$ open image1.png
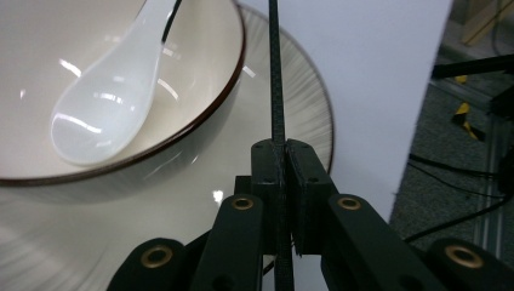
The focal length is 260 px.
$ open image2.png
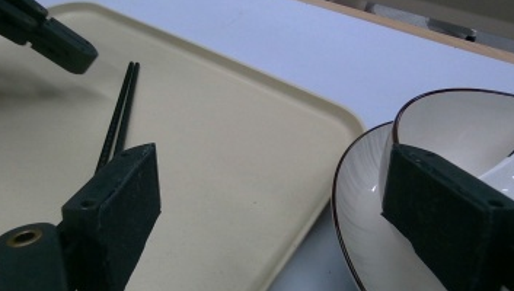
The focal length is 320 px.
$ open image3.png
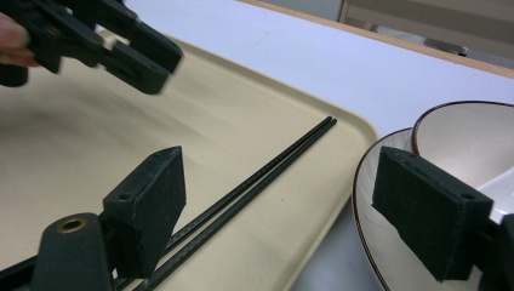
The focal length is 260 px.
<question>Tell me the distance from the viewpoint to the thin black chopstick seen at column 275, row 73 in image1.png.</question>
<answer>5.1 inches.</answer>
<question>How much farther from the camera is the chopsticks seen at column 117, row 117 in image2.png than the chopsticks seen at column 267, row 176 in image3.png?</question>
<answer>1.7 inches.</answer>
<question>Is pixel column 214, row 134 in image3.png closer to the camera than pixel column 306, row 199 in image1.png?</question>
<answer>No.</answer>
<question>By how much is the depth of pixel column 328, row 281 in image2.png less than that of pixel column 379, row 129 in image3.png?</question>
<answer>3.2 inches.</answer>
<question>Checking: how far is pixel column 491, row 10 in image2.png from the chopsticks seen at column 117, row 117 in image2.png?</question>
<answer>53.2 inches.</answer>
